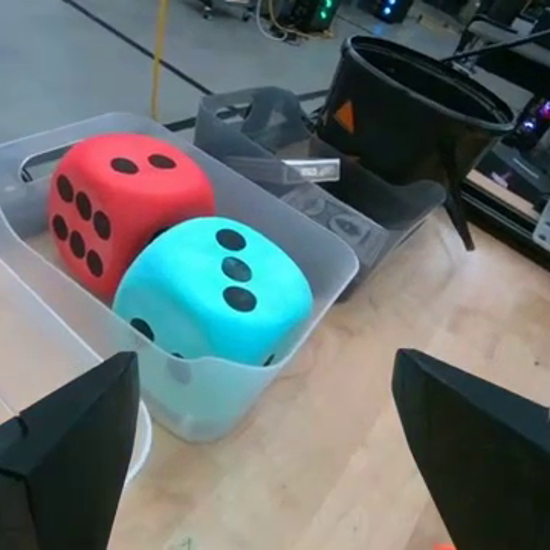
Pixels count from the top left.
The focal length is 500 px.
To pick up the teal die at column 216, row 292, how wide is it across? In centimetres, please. 8.4 centimetres.
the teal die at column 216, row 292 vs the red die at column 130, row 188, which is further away The red die.
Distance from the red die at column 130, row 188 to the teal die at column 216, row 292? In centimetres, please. 8.3 centimetres.
